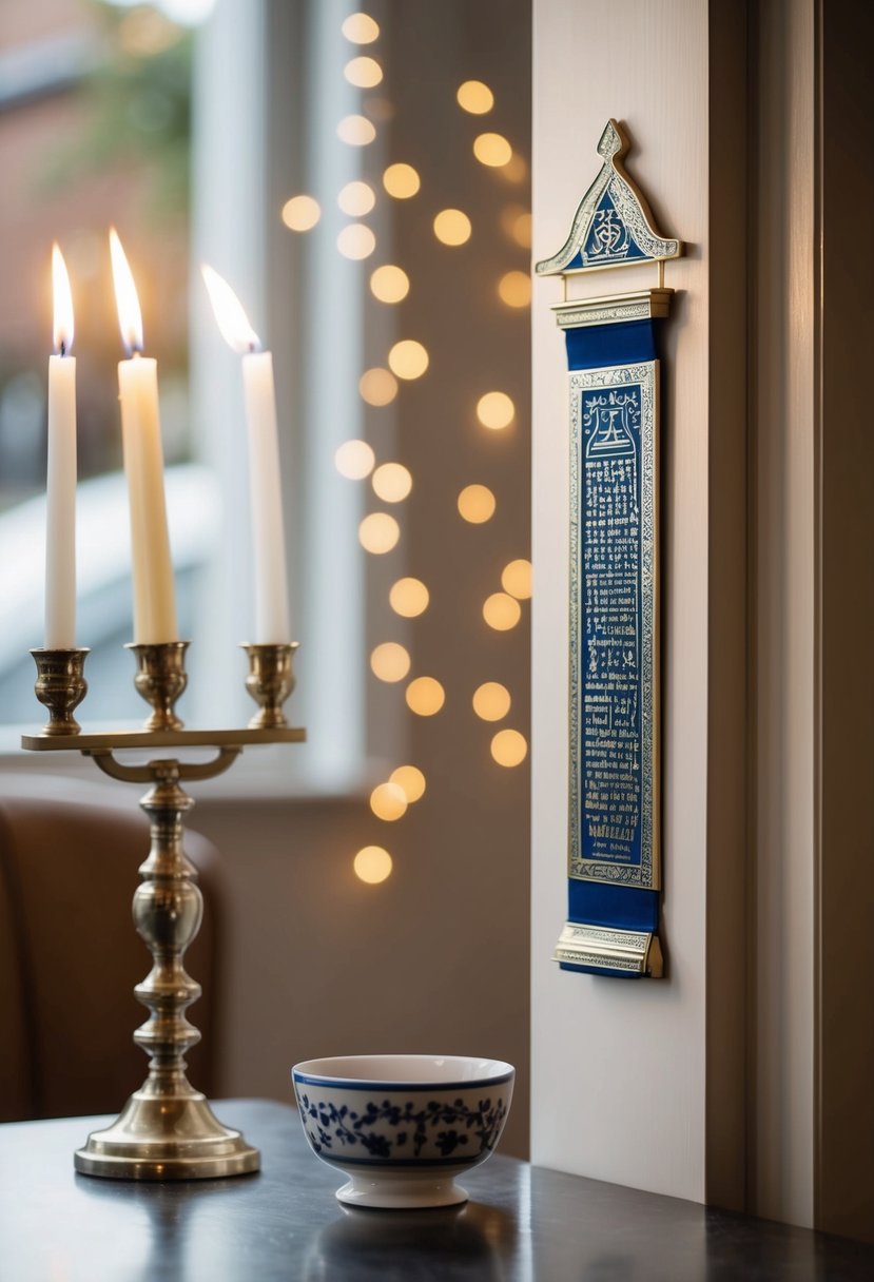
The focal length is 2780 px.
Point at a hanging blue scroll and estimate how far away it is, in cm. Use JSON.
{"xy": [614, 582], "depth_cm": 149.0}
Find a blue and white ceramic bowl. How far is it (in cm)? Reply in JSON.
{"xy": [404, 1122], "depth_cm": 135.1}
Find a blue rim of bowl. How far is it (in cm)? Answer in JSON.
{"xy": [399, 1086], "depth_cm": 135.2}
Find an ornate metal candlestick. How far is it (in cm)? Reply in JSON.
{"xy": [160, 914], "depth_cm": 144.9}
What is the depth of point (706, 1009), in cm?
143.5
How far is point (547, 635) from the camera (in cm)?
153.9
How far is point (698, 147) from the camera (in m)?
1.45
